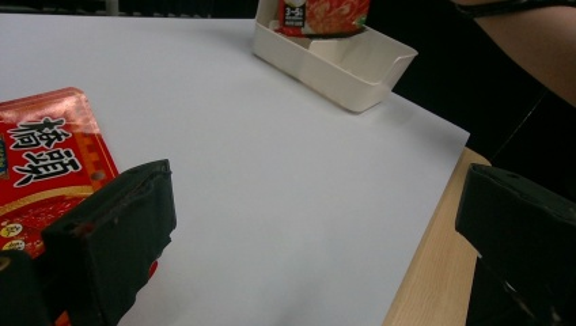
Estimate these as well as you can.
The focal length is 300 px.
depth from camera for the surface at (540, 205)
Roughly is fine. 6cm.
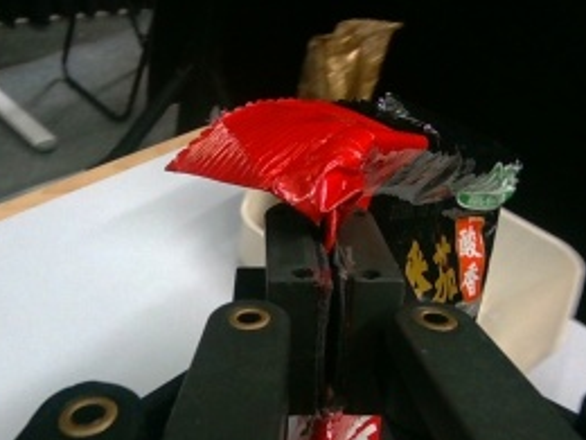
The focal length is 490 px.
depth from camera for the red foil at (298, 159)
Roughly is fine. 10cm.
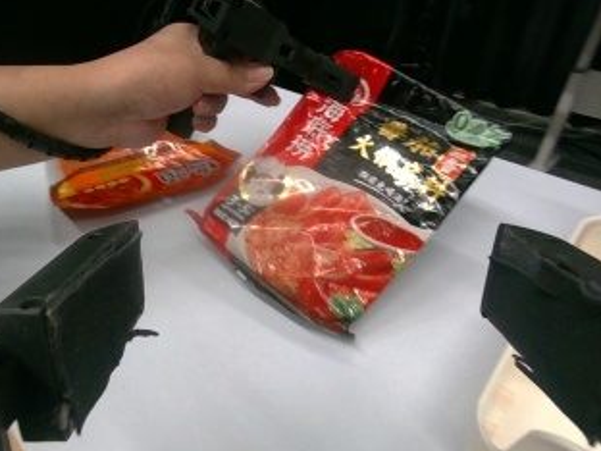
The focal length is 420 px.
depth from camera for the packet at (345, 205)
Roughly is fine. 31cm.
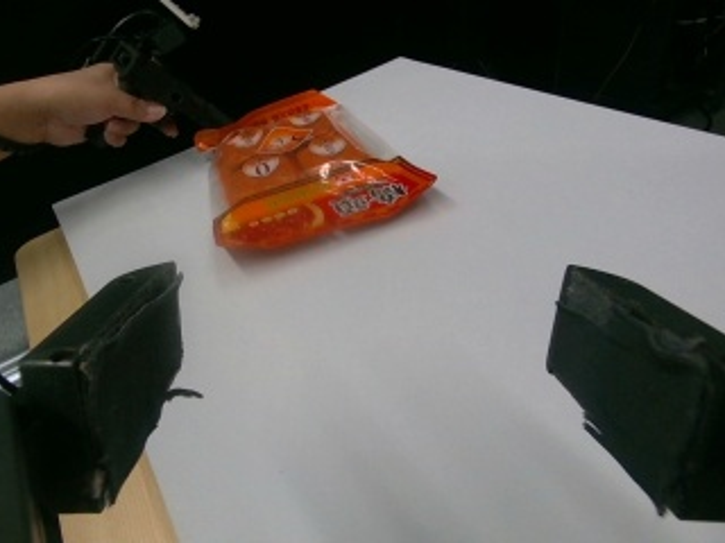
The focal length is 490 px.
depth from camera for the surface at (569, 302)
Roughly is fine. 10cm.
